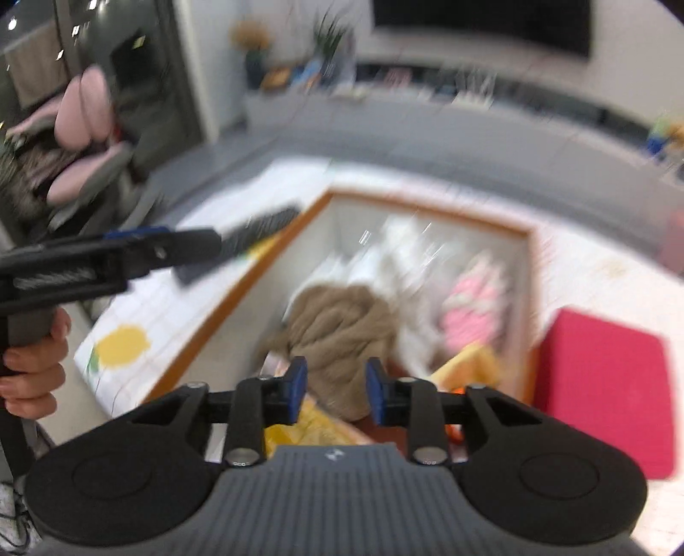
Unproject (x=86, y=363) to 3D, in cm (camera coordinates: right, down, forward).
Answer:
(-36.5, 10.8, 34.9)

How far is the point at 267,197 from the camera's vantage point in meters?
0.574

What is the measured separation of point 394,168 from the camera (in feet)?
4.857

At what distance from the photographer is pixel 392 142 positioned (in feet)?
5.563

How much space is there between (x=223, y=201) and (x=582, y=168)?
1554 millimetres

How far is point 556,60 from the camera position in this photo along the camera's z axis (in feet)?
3.295

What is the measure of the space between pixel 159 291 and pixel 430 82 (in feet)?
5.917

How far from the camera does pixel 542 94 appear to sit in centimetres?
119.5

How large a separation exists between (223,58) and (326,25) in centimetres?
86.8

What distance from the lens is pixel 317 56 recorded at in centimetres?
172.6

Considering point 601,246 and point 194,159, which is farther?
point 194,159

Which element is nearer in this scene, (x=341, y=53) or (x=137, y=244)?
(x=137, y=244)

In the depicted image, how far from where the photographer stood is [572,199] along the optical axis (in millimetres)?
1186

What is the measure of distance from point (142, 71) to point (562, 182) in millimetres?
2734

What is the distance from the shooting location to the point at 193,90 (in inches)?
74.51

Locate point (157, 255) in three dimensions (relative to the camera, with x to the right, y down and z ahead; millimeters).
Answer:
(-120, -22, 190)

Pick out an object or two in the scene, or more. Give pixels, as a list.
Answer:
- yellow packet [299,427]
- tan cloth [342,325]
- pink knit toy [474,304]

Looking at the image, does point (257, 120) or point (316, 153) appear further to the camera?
point (257, 120)
